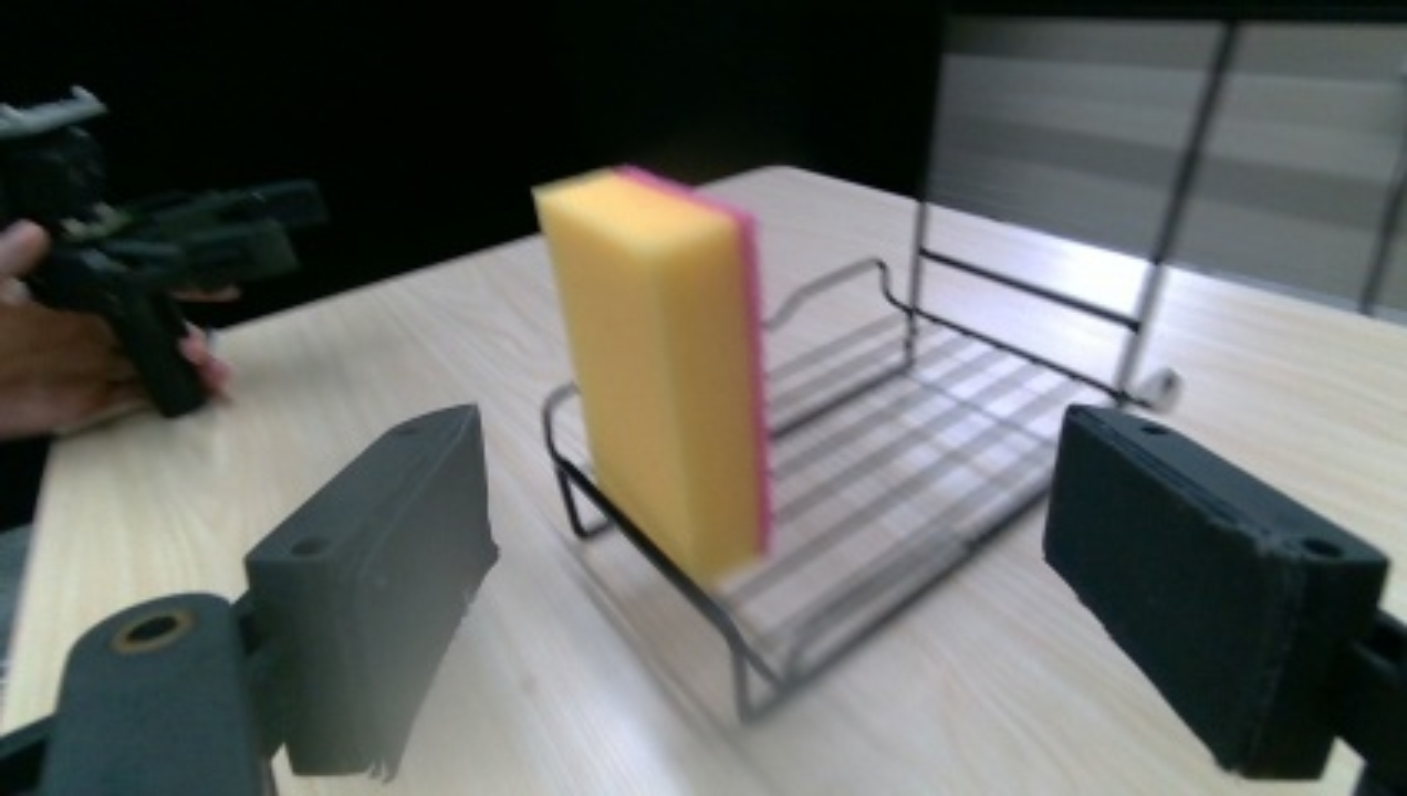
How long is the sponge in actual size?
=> 119 millimeters
